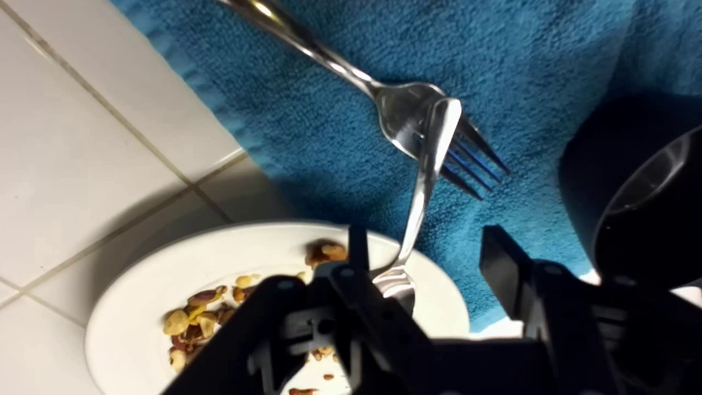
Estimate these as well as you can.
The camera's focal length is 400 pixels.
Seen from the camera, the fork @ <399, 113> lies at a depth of 166 mm.
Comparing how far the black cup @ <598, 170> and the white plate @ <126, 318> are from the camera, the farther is the white plate.
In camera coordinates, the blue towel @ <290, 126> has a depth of 165 mm.
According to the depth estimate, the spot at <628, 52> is 168 mm from the camera.
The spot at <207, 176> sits 181 mm from the camera.
